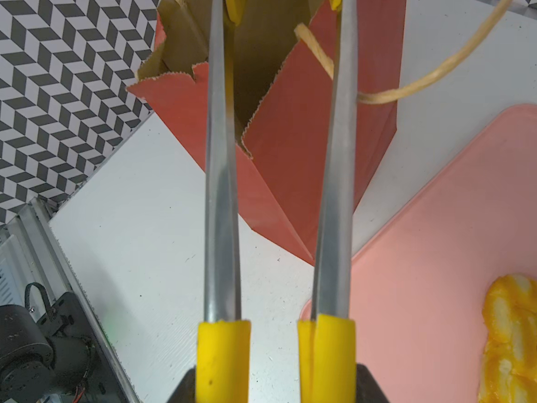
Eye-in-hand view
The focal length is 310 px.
the tray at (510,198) side-to-side offset relative to the gripper = Right: 28.2 centimetres.
fingertips to the loaf along approach axis = 13.0 centimetres.
